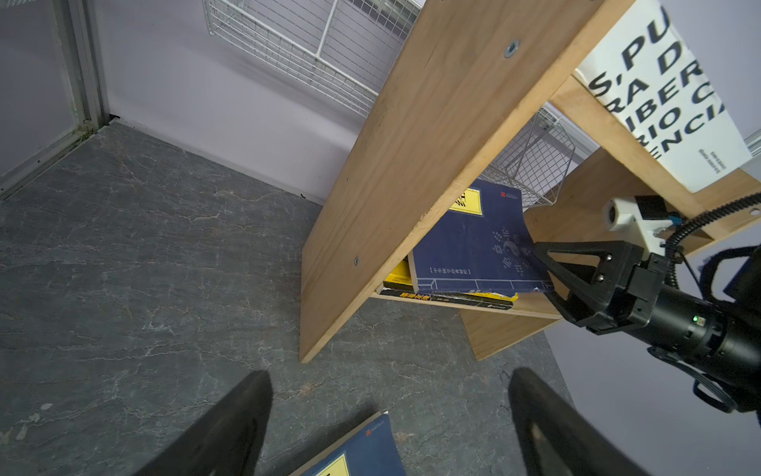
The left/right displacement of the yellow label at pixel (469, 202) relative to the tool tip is 10 centimeters to the right.
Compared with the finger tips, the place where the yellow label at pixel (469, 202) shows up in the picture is higher.
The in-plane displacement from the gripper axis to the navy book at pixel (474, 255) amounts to 10 centimeters to the right and 6 centimeters down.
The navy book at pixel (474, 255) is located 22 centimeters from the end effector's fingertips.
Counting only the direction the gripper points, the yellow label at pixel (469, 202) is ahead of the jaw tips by 24 centimeters.
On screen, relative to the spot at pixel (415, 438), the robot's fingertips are higher.
